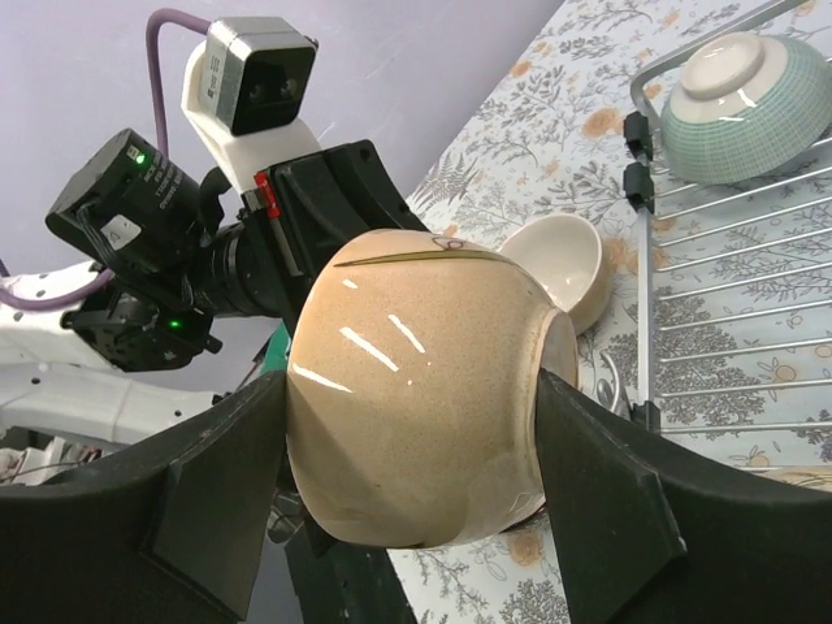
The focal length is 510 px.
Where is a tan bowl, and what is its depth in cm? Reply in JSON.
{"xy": [425, 337], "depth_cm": 13.3}
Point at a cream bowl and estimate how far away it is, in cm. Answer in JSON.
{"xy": [559, 247], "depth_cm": 46.0}
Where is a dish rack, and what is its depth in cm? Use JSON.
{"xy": [735, 259], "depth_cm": 37.5}
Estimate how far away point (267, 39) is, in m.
0.206
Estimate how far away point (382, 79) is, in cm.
72.1
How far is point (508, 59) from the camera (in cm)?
77.6
